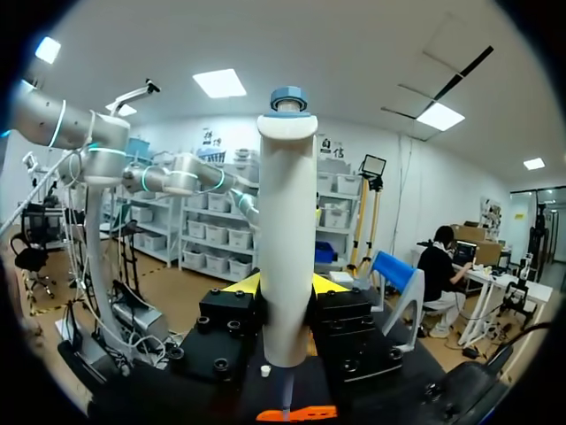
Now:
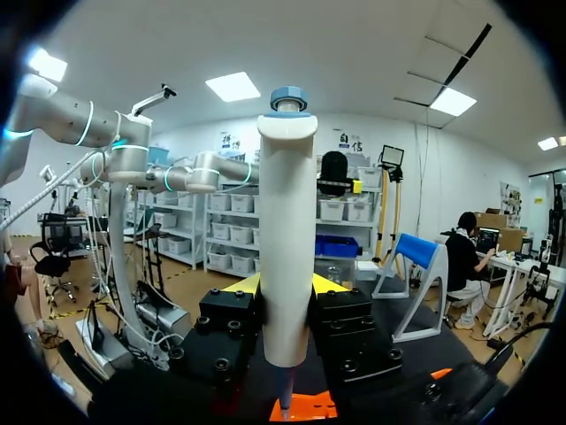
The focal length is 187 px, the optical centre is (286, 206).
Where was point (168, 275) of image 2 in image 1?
[143, 272]
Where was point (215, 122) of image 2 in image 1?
[198, 118]
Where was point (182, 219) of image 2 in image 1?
[159, 214]
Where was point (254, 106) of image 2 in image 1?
[239, 104]
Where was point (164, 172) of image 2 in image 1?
[142, 171]
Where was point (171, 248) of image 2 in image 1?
[146, 244]
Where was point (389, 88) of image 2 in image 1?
[378, 98]
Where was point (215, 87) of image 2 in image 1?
[201, 82]
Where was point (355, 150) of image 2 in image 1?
[336, 157]
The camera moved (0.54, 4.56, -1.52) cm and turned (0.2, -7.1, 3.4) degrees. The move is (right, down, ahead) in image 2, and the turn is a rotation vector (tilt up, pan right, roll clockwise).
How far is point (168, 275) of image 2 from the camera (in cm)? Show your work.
Same point in image 1: (143, 272)
Lens distortion: too large to triangulate
Depth by eye ≈ 213.2 cm
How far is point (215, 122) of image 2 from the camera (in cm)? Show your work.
Same point in image 1: (198, 118)
Lens distortion: too large to triangulate
Depth by eye ≈ 314.1 cm
